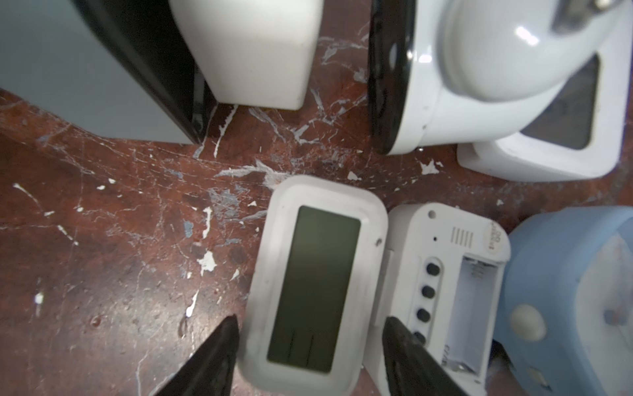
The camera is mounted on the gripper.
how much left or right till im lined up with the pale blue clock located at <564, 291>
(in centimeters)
Right: 10.5 centimeters.
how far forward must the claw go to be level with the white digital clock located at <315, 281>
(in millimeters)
10 millimeters.
